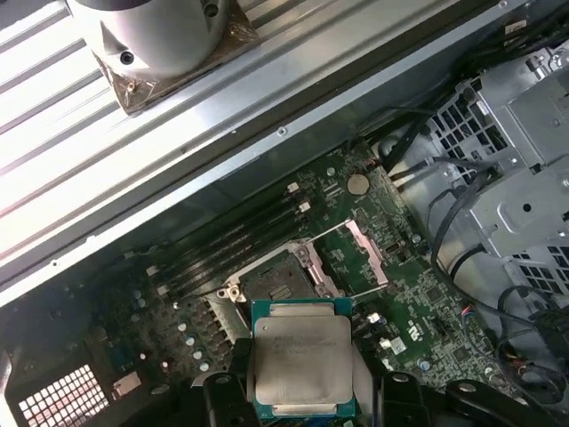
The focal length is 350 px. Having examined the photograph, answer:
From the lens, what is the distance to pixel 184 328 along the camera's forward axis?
318 millimetres

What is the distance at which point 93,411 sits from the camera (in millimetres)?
266

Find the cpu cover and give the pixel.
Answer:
[366, 251]

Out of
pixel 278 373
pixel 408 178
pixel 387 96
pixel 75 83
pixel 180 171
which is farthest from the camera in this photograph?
pixel 75 83

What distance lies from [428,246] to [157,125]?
11.61 inches

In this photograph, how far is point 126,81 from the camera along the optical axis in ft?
1.176

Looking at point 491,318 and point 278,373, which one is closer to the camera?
point 278,373

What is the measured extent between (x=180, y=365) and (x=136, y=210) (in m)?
0.197

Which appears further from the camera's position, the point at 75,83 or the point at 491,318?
the point at 75,83

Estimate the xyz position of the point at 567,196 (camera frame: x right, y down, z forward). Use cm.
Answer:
(20.1, -1.5, 24.5)

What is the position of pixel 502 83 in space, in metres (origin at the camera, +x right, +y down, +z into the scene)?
(0.160, -0.098, 0.254)

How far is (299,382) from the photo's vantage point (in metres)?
0.153

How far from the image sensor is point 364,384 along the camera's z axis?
128 mm

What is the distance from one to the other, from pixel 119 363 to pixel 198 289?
0.095m

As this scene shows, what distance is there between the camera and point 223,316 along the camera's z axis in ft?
1.066

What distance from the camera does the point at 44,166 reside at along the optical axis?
36.6cm

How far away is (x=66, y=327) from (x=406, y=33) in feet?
0.963

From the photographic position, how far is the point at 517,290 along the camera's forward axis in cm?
33.5
